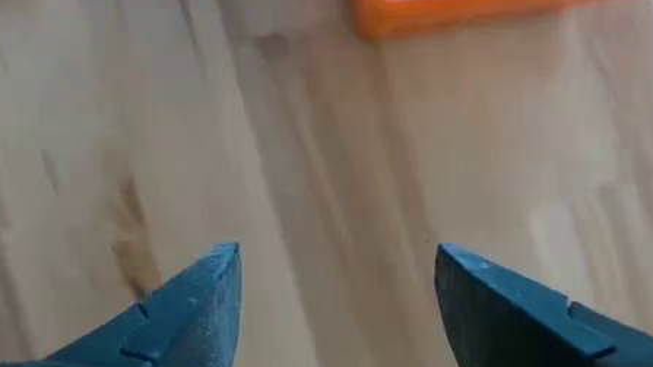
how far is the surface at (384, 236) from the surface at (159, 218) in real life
The surface at (159, 218) and the surface at (384, 236) are 7.9 centimetres apart.

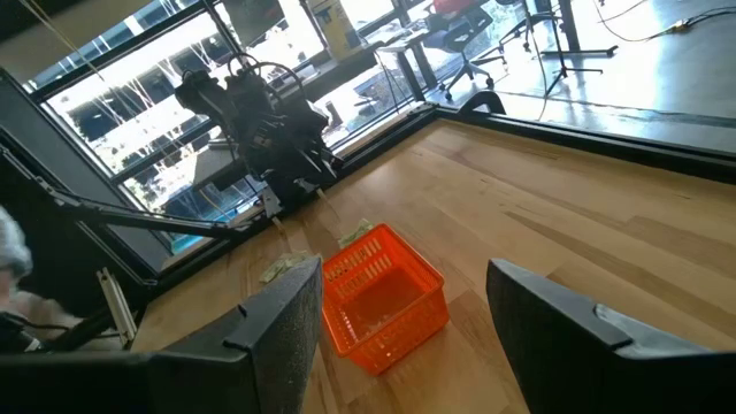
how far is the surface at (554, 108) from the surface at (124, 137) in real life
The surface at (124, 137) and the surface at (554, 108) are 307.9 centimetres apart.

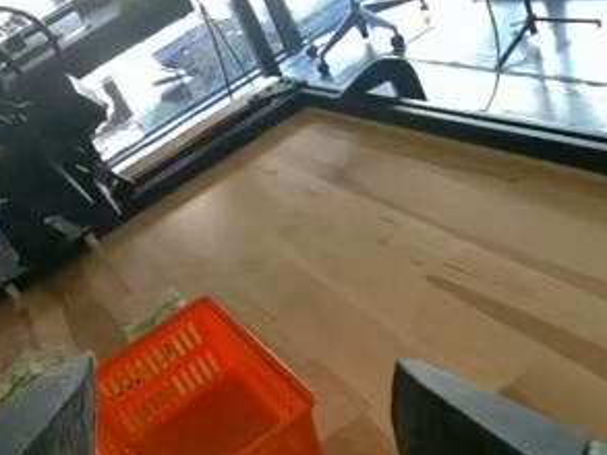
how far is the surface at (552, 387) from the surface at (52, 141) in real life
The surface at (52, 141) and the surface at (552, 387) are 44.3 centimetres apart.

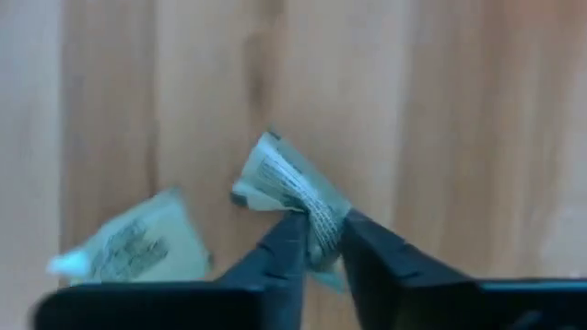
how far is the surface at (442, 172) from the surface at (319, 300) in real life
The surface at (319, 300) and the surface at (442, 172) are 5.7 centimetres apart.

